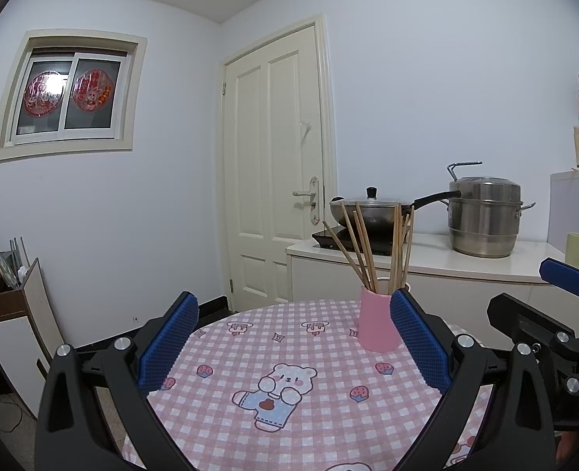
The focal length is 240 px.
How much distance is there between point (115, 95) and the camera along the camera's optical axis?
1.080 metres

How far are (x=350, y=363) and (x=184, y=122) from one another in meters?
1.725

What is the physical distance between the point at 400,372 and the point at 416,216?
84.4cm

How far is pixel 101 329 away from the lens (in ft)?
3.614

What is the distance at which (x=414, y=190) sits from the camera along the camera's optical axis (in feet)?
3.139

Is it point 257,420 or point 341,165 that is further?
point 341,165

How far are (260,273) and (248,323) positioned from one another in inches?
46.22

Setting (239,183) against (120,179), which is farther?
(239,183)

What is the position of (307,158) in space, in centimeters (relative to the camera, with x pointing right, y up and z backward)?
(9.8, 41.4, -125.7)

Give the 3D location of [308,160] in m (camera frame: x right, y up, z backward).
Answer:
(0.102, 0.404, -1.255)

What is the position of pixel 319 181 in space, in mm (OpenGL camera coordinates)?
(155, 280, -1233)

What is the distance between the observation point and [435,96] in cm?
79.7

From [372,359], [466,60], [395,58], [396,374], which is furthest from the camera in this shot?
[395,58]

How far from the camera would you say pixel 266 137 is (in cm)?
140.0

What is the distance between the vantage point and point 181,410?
0.750ft

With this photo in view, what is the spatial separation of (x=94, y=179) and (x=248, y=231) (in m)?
1.085

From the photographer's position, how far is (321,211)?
125.4 cm

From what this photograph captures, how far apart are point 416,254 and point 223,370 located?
0.616 m

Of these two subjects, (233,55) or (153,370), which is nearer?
(153,370)

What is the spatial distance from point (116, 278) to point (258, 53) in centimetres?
175.6

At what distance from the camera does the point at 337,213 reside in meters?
0.823

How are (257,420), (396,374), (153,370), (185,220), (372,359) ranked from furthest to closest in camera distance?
(185,220), (372,359), (396,374), (257,420), (153,370)

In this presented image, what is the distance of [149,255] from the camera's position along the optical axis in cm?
139.0
